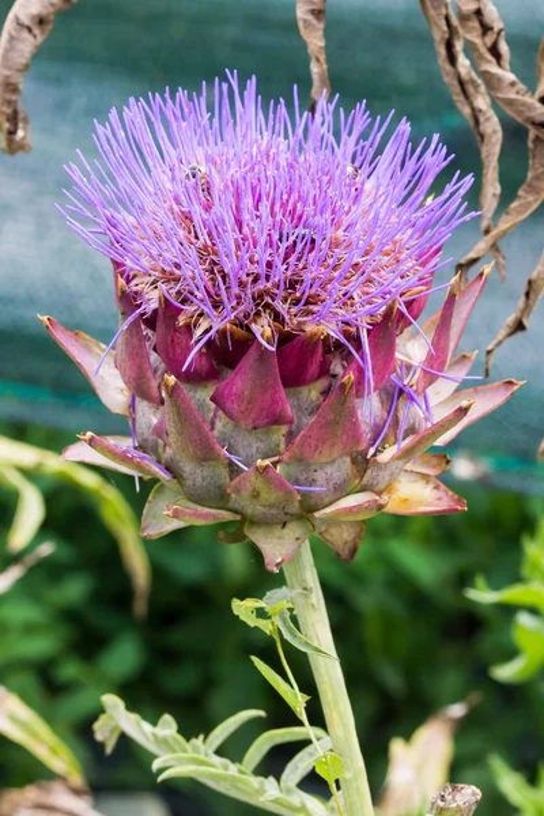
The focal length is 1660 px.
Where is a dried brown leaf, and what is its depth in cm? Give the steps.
Position in the image: (420, 763)
Edges: (388, 815), (457, 703)
Span in the image = √((457 − 388)² + (815 − 703)²) = 132 px
Physical span ≈ 3.9 cm
Depth = focal length × physical span / span in the image = 1660 × 3.9 / 132 = 49.0 cm
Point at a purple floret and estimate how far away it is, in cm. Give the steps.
Position in the image: (265, 212)
Edges: (67, 193), (450, 234)
Span in the image = √((450 − 67)² + (234 − 193)²) = 385 px
Physical span ≈ 10.2 cm
Depth = focal length × physical span / span in the image = 1660 × 10.2 / 385 = 44.0 cm
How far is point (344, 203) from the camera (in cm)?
44.1
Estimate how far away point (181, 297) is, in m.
0.433
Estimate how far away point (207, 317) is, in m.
0.430
